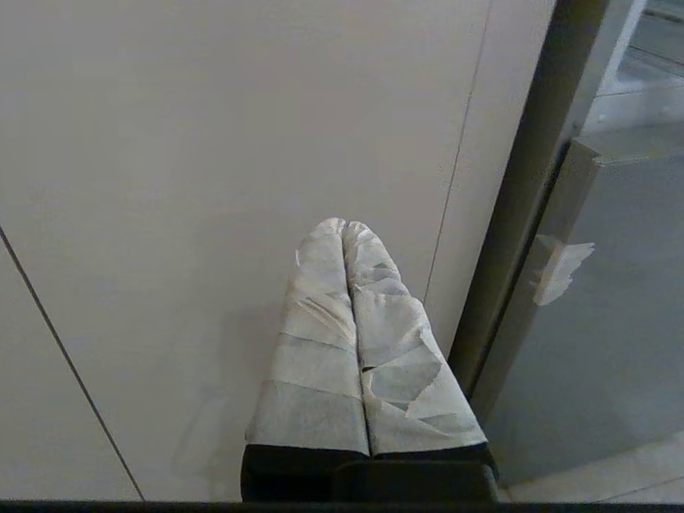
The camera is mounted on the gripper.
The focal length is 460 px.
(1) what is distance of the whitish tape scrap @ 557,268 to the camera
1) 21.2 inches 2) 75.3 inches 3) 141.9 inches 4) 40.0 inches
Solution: 1
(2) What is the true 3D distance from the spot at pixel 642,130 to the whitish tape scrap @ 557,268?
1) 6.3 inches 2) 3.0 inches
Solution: 1
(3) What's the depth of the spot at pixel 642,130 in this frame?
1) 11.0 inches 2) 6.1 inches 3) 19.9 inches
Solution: 3
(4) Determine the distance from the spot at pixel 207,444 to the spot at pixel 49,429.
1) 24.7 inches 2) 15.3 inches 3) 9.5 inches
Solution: 3
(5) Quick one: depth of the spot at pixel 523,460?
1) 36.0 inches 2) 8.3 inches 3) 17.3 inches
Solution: 1
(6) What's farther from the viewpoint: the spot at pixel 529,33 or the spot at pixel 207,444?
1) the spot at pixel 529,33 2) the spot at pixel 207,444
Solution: 2
